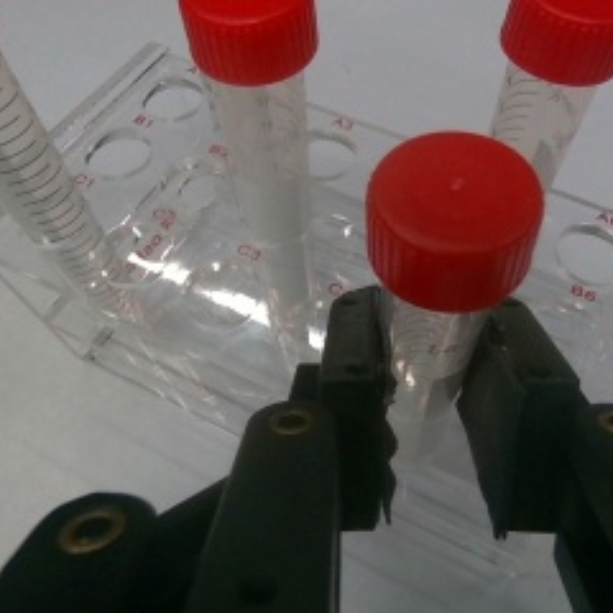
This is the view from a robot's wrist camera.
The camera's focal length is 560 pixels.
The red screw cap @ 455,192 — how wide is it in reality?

The estimated width of the red screw cap @ 455,192 is 1.5 cm.

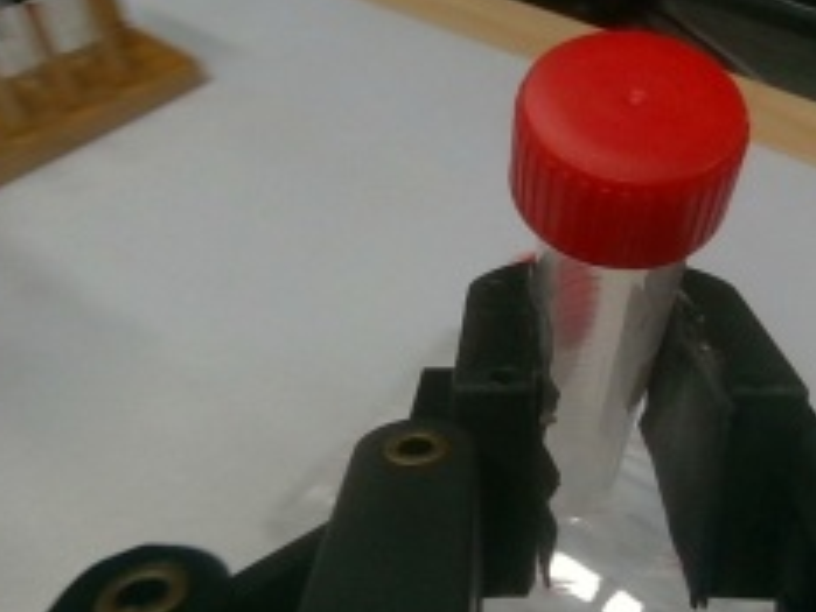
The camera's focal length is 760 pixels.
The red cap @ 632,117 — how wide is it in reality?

The estimated width of the red cap @ 632,117 is 1.6 cm.

